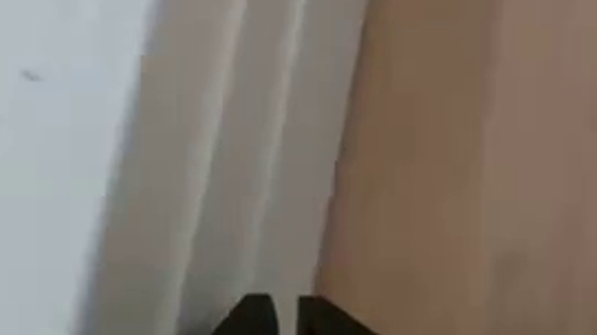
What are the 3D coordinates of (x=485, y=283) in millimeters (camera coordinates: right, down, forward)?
(39, 25, 155)

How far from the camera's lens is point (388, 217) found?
0.539 ft

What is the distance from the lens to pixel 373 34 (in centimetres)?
17.7

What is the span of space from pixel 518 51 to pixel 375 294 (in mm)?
62

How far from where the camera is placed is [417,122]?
0.168 metres

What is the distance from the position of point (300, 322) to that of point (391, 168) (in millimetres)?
75

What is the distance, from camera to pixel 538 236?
15.5 cm

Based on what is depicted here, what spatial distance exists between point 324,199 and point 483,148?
36 millimetres

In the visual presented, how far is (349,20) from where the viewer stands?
0.165m

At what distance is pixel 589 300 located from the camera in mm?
149

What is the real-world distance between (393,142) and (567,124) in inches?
1.44

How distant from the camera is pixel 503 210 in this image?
0.518 feet

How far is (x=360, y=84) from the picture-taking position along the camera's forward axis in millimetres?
174

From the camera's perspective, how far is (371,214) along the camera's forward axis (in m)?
0.166

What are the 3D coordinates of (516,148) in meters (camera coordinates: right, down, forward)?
(0.046, -0.004, 0.161)

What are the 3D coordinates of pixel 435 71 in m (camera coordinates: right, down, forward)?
(0.031, -0.022, 0.170)
